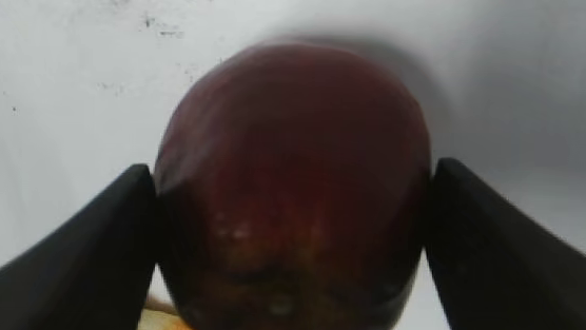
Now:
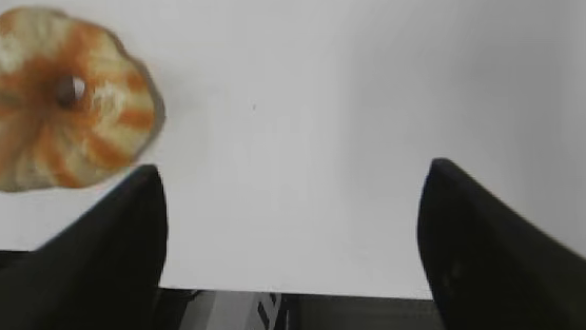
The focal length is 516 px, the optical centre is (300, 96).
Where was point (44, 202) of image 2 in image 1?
out of view
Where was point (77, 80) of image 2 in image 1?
out of view
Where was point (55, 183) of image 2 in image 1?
out of view
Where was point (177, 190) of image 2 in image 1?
out of view
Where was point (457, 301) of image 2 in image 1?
on the gripper
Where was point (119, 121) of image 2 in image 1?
out of view
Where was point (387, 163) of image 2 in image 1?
out of view
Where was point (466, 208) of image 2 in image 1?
on the gripper
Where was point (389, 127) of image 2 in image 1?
out of view
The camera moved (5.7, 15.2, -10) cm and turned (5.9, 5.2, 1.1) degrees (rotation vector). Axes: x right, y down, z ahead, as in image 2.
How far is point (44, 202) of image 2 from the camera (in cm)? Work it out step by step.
Match in image 1: out of view, so can't triangulate
Depth ~ 33.1 cm
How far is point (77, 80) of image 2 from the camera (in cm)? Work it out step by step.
Match in image 1: out of view, so can't triangulate
Depth ~ 30.1 cm
